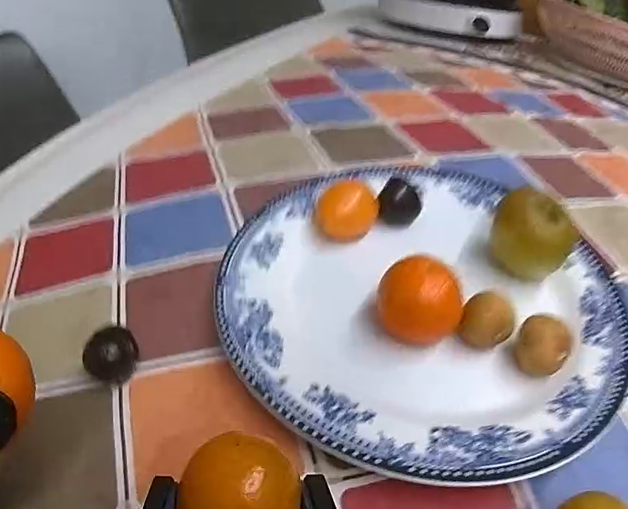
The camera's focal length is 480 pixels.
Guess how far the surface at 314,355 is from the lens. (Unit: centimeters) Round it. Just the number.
21
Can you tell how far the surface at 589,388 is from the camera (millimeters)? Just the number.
187
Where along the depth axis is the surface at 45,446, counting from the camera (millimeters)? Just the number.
177
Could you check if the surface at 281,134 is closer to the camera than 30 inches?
yes
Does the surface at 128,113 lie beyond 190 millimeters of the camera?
yes
